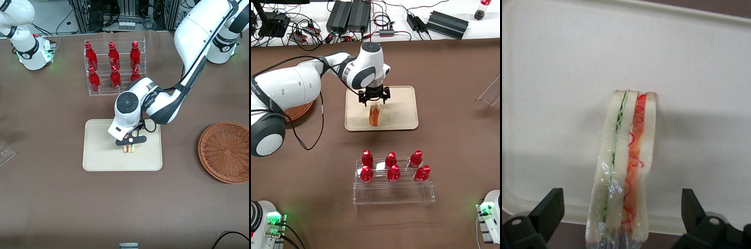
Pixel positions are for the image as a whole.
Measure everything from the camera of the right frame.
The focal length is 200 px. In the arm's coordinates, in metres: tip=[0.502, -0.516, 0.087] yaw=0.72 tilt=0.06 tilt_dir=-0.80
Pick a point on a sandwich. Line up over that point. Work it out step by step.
Sandwich: pixel (625, 155)
Where the gripper would land: (624, 191)
Gap right in the image ≈ 0.001 m
Gap up in the image ≈ 0.027 m
Image right, in the arm's axes = (cos(yaw), sin(yaw)) = (cos(0.72), sin(0.72)) = (0.752, 0.659)
Image up, in the arm's axes = (-sin(yaw), cos(yaw)) = (-0.659, 0.752)
Move = gap right · image right + gap up · image up = 0.001 · (0.752, 0.659) + 0.027 · (-0.659, 0.752) = (-0.017, 0.021) m
Target = tip + move = (0.502, -0.516) + (-0.017, 0.021) = (0.485, -0.495) m
Length of the move = √((-0.017)² + 0.021²) = 0.027 m
Lined up to begin with (within 0.02 m)? 0.027 ≥ 0.02, so no
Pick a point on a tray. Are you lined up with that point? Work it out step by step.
Tray: pixel (721, 93)
Where the gripper would land: (624, 191)
Gap right in the image ≈ 0.106 m
Gap up in the image ≈ 0.074 m
Image right, in the arm's axes = (cos(yaw), sin(yaw)) = (cos(0.72), sin(0.72)) = (0.752, 0.659)
Image up, in the arm's axes = (-sin(yaw), cos(yaw)) = (-0.659, 0.752)
Move = gap right · image right + gap up · image up = 0.106 · (0.752, 0.659) + 0.074 · (-0.659, 0.752) = (0.031, 0.126) m
Target = tip + move = (0.502, -0.516) + (0.031, 0.126) = (0.533, -0.390) m
Length of the move = √(0.031² + 0.126²) = 0.130 m
Lined up (within 0.02 m)? 0.130 ≥ 0.02, so no
